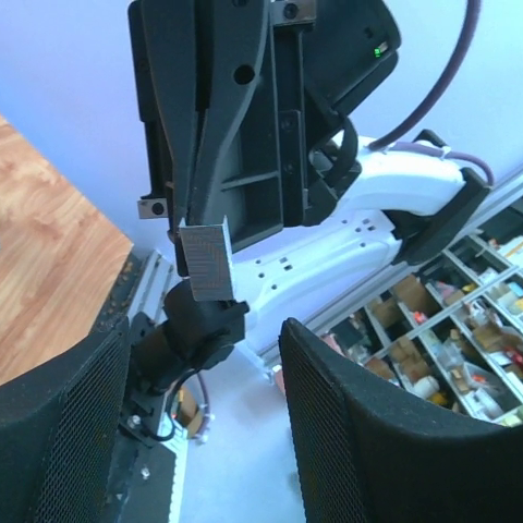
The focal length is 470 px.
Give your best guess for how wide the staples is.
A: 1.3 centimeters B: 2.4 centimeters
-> A
